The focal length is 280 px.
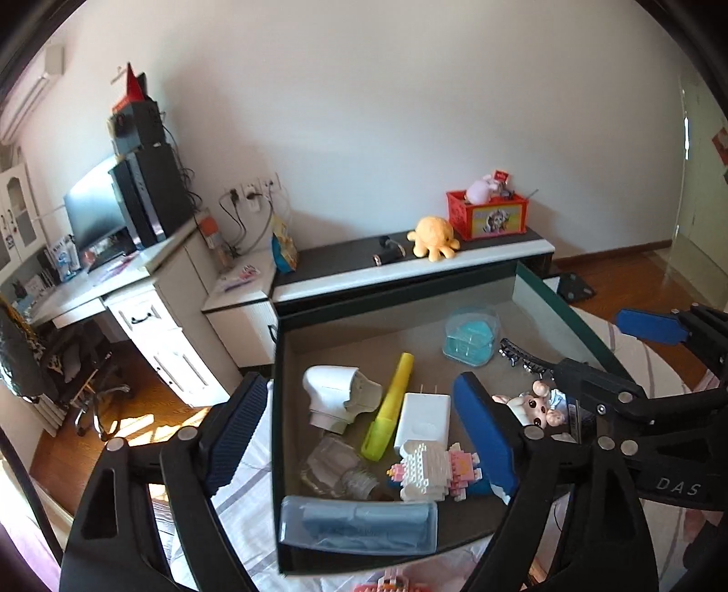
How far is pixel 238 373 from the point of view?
3.870 ft

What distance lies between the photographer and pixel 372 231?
4.197ft

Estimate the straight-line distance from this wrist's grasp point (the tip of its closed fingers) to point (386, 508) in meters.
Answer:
0.081

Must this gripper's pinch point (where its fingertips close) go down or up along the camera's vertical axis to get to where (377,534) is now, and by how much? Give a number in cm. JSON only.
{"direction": "down", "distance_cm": 9.2}

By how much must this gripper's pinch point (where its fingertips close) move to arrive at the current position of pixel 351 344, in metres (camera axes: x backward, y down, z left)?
(-0.174, 0.014, 0.007)

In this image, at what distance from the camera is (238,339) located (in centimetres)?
108.8

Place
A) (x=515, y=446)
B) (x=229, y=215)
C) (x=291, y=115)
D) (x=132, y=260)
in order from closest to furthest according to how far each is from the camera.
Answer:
(x=515, y=446) → (x=132, y=260) → (x=291, y=115) → (x=229, y=215)

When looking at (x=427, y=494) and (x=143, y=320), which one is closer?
(x=427, y=494)

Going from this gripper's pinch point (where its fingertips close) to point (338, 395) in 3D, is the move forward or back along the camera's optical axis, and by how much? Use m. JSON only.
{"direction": "forward", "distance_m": 0.072}

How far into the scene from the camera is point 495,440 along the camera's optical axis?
7.2 cm

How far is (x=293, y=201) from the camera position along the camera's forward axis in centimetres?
116.2

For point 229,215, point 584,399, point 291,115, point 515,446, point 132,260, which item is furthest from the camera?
point 229,215

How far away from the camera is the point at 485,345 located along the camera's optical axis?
24.7cm

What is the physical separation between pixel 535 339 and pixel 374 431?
20.0cm

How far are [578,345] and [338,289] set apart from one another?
0.838 m

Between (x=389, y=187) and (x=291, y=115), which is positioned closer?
(x=291, y=115)

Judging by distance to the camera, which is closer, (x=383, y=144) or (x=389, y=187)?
(x=383, y=144)

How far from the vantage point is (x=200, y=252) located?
3.375 ft

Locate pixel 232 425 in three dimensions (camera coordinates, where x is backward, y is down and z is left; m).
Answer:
(-0.078, 0.041, 0.041)

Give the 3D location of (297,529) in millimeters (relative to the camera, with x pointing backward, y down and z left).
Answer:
(-116, 130, 34)

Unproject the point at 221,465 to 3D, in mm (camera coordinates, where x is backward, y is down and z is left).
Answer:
(-67, 50, 42)

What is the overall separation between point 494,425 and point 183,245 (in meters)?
1.140

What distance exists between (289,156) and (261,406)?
3.839ft

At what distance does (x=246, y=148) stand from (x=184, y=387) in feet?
3.507

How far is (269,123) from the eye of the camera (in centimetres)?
95.3

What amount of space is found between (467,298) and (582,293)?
1.496 metres

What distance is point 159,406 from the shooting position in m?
1.140
